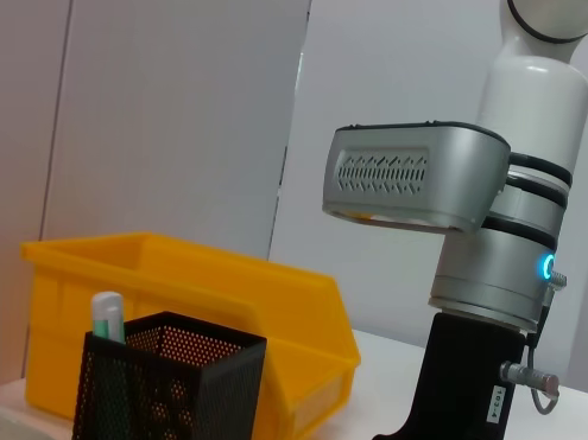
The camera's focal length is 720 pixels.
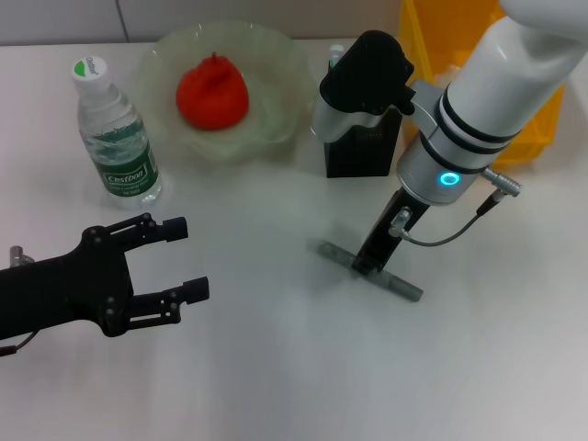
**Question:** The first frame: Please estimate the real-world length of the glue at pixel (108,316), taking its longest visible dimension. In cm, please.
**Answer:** 2.5 cm

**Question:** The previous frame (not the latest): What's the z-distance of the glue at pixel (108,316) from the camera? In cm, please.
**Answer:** 38.2 cm

